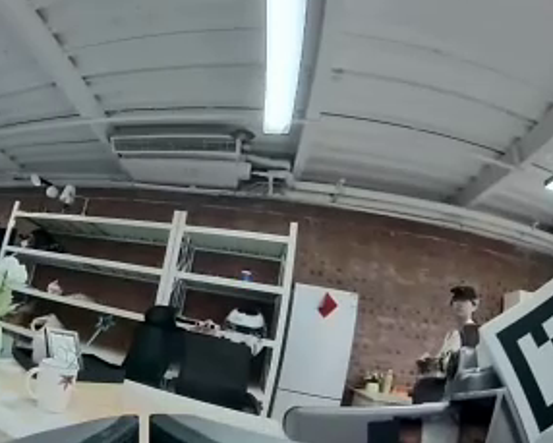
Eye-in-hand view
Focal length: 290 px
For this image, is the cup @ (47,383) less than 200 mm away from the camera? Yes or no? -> No.
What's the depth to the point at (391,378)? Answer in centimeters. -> 270.4 cm.
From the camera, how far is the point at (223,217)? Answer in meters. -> 3.192 m.
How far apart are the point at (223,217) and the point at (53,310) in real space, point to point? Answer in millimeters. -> 2218 mm.
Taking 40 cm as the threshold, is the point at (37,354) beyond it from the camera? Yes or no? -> Yes.
